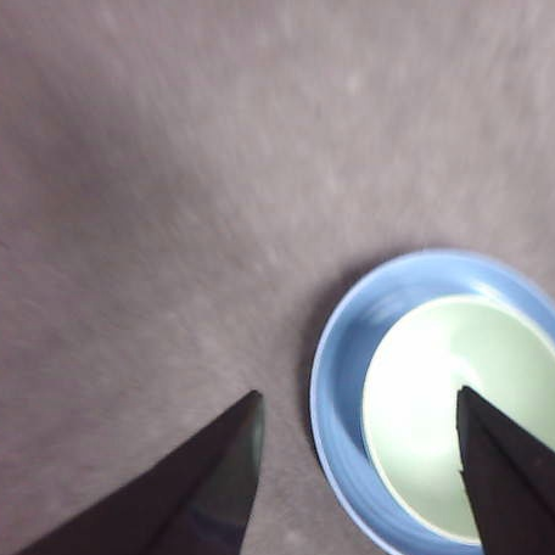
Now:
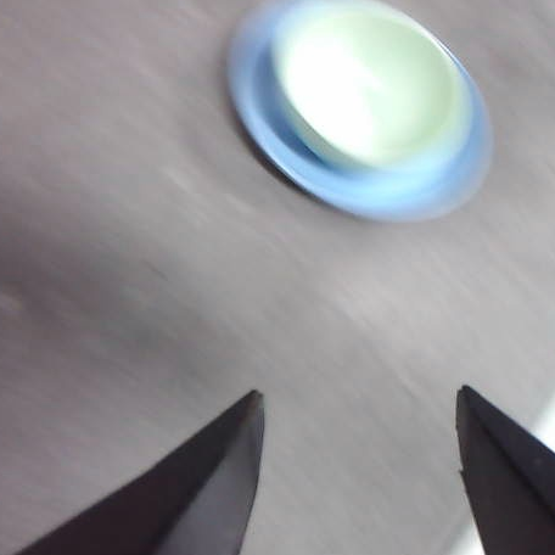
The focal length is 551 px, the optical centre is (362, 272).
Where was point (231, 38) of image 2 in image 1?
[317, 296]
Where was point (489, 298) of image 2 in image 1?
out of view
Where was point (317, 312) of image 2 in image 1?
out of view
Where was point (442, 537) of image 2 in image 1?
out of view
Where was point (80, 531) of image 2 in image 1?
on the gripper
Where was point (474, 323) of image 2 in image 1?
out of view
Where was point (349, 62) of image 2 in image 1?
[447, 329]
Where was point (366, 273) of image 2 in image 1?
out of view
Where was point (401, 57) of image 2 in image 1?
[508, 336]
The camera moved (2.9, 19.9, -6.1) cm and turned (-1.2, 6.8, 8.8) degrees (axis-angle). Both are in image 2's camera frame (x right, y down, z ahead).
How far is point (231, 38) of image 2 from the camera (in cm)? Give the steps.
Match in image 1: (317, 296)
Lens distortion: small
With the camera's turn undone = (317, 296) rotated by (1.2, -6.8, -8.8) degrees = (254, 297)
Disparity in y = 297 - 38 = 259 px
Pixels from centre = 297 - 272 = 25 px
Depth = (focal length * move down - pixels from centre * move ahead) / disparity = (551 * 19.9 - 25 * (-6.1)) / 259 = (10964.9 - (-152.5)) / 259 = 11117.4 / 259 = 42.9 cm
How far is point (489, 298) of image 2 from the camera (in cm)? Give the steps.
Match in image 1: out of view, so can't triangulate
Depth ~ 42.4 cm
